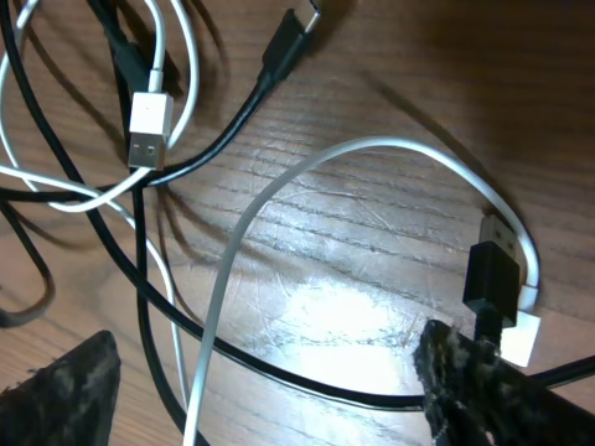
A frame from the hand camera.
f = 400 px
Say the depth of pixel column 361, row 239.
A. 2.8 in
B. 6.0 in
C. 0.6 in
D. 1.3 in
B
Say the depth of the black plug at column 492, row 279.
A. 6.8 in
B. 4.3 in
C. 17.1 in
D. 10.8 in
B
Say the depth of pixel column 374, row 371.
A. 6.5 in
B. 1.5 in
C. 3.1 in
A
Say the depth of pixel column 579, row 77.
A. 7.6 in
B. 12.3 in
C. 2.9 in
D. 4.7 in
D
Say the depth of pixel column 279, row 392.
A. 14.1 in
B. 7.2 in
B
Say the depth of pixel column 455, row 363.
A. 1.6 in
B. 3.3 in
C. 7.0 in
B
